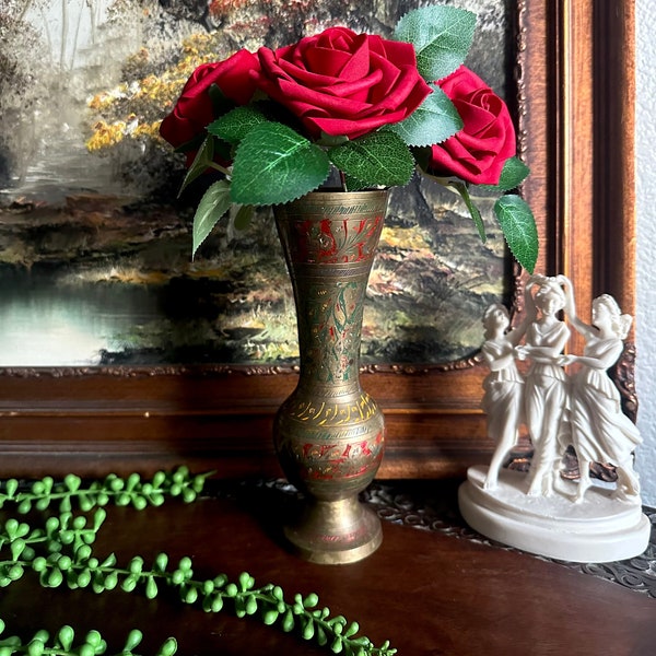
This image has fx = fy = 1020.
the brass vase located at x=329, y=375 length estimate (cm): 17.3
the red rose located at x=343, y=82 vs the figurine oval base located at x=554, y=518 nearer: red rose
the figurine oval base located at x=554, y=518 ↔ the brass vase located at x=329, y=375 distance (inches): 5.0
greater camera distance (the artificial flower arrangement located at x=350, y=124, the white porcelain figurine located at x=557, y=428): white porcelain figurine
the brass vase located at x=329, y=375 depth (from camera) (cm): 48.1
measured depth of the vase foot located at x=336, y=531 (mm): 490
